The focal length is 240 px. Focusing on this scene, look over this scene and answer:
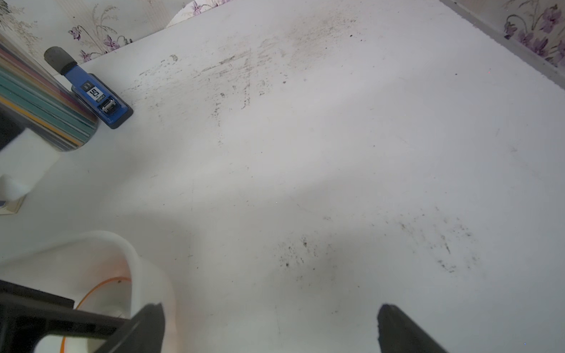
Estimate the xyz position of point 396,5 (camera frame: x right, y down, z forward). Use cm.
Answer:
(14.9, -21.0, 33.4)

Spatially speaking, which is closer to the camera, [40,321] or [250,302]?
[40,321]

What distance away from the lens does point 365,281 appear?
183 millimetres

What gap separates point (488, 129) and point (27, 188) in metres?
0.332

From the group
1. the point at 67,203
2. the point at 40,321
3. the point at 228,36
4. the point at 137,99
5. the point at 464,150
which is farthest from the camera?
the point at 228,36

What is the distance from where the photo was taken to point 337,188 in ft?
0.727

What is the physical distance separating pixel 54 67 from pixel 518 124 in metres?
0.526

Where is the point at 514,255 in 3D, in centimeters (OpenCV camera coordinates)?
(16.0, 5.2, 17.9)

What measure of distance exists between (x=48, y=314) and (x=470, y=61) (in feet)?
1.238

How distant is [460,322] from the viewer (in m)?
0.165

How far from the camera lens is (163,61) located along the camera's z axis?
36.7 centimetres

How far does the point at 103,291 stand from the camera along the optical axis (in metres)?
0.176

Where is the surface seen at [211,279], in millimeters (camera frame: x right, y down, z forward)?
(-60, 81, 198)

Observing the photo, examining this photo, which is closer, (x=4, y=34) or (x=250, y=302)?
(x=250, y=302)

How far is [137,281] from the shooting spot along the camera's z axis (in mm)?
139

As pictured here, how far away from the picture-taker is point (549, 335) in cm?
15.7

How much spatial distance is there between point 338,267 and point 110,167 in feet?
0.907

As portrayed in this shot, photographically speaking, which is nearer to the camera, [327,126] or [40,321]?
[40,321]

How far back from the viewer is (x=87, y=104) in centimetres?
30.5

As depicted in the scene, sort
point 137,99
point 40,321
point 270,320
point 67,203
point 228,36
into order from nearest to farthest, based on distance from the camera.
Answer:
point 40,321 < point 270,320 < point 67,203 < point 137,99 < point 228,36

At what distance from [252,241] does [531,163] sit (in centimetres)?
23.3

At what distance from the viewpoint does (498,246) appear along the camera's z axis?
0.601 feet

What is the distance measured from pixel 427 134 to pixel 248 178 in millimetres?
172
